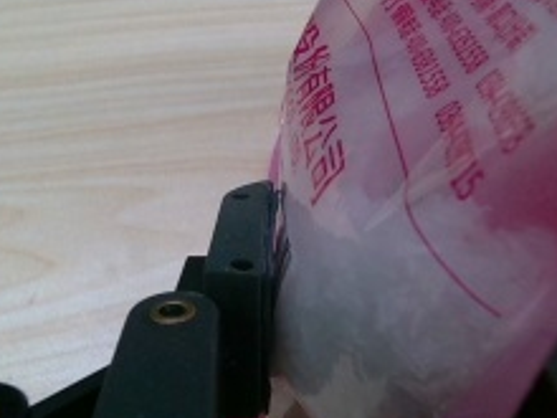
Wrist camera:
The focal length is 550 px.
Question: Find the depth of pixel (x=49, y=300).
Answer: 15 cm

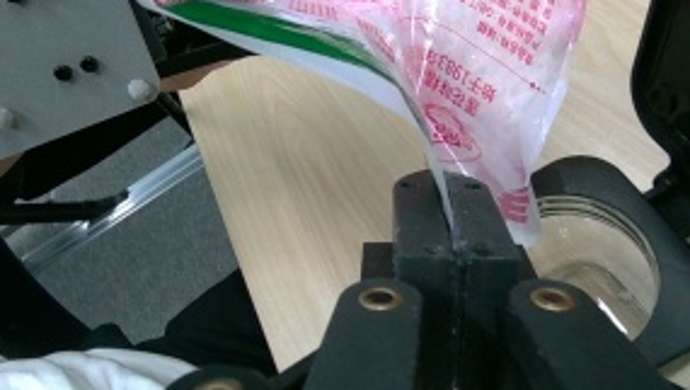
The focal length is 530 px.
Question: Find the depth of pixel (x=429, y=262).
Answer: 8 cm

